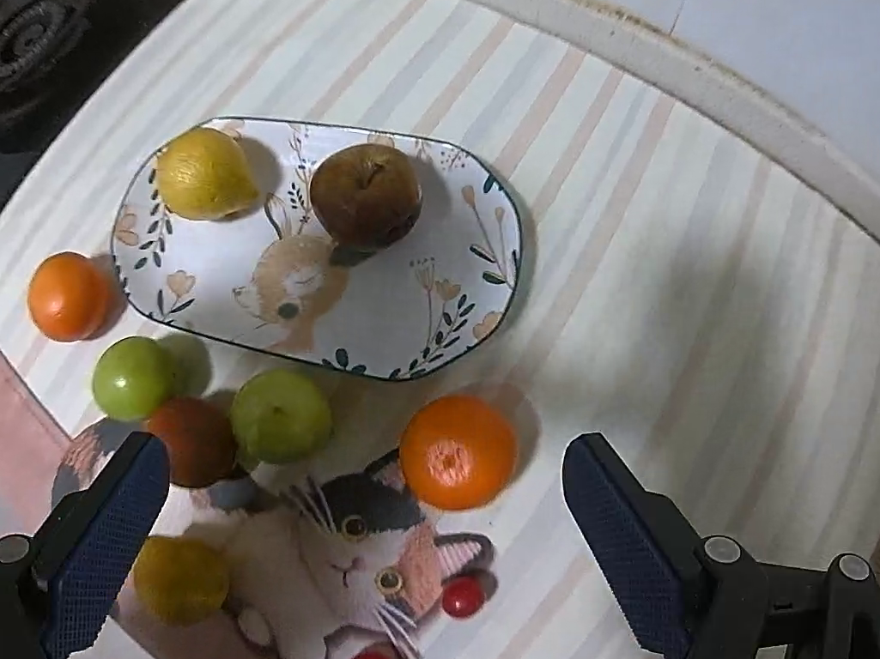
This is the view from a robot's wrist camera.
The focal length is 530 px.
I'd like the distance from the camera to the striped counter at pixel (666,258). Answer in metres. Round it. 0.31 m
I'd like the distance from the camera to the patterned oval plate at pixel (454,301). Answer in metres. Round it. 0.32 m
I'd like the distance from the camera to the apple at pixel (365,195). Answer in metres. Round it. 0.29 m
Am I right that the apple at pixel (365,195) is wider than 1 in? Yep
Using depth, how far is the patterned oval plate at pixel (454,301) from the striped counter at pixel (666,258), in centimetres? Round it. 15 cm
